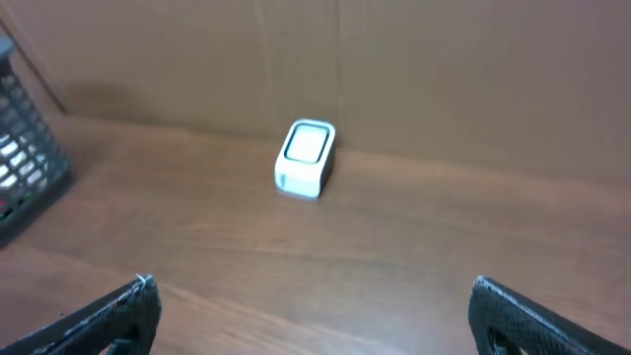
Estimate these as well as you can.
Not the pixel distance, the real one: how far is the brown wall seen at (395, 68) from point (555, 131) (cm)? Looks like 29.1 centimetres.
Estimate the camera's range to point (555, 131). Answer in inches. I'd estimate 21.1 inches.
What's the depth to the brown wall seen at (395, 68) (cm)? Close to 55.2 centimetres.
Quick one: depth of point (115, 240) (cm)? 56.7 centimetres.
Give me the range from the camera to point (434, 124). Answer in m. Roughly 0.601 metres from the viewpoint.
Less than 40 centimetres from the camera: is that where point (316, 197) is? Nope
